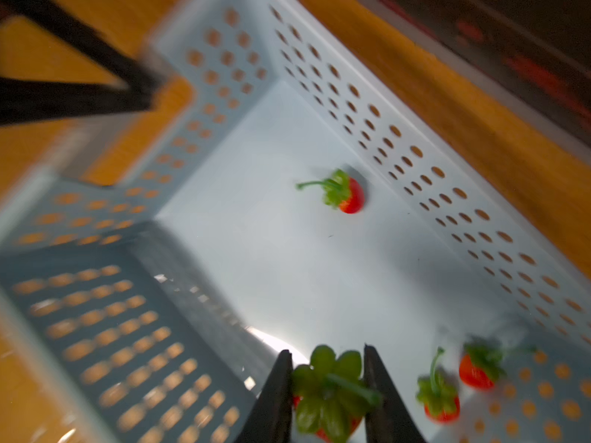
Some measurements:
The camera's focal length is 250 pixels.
### How much distance separates the camera from the strawberry near <326, 400> in mm?
About 79 millimeters

### How much distance separates the camera from pixel <472, 375> in mm?
About 182 millimeters

### How much distance separates the camera from the perforated blue basket near <384, 126> in mm?
About 153 millimeters

### How much distance separates the camera from pixel <40, 390> in mm?
About 245 millimeters

### How much distance separates the camera from pixel <506, 379> in mm?
About 178 millimeters

